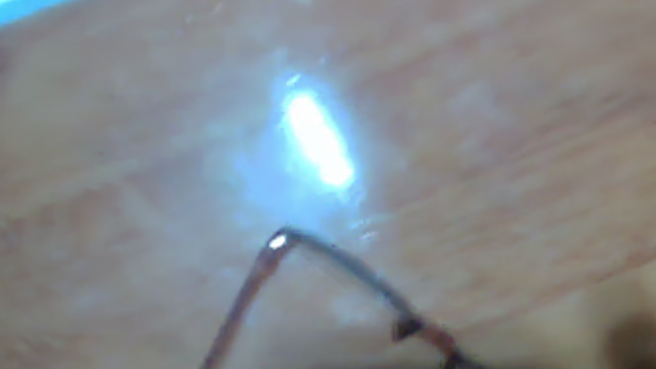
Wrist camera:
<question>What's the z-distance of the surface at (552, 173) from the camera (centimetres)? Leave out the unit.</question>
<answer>32.4</answer>
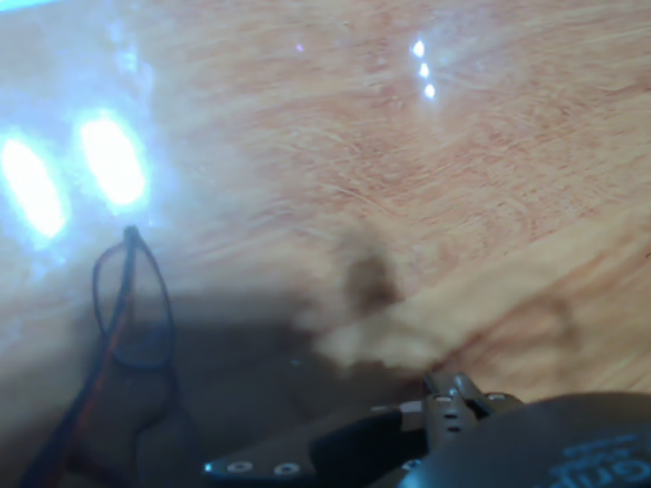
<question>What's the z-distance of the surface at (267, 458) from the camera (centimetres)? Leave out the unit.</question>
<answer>11.3</answer>
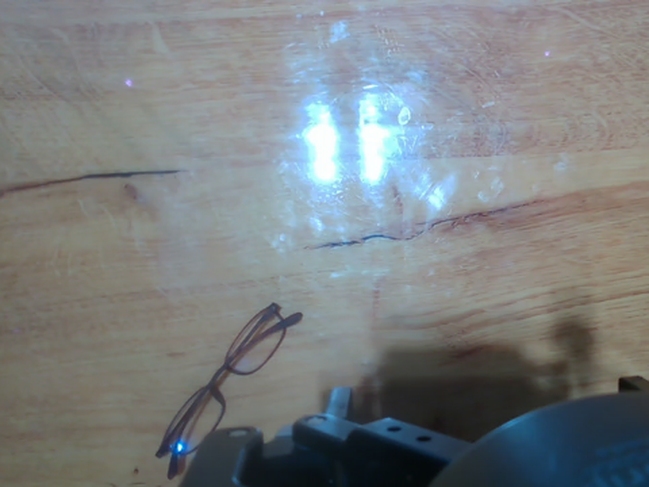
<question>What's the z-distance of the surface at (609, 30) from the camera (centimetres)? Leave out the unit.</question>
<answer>40.8</answer>
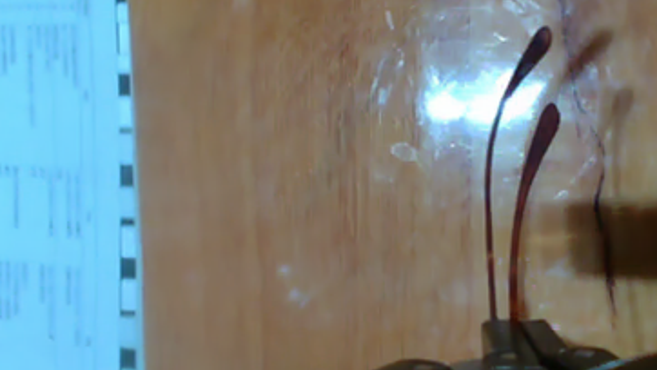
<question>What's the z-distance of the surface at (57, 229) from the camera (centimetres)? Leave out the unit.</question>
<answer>42.9</answer>
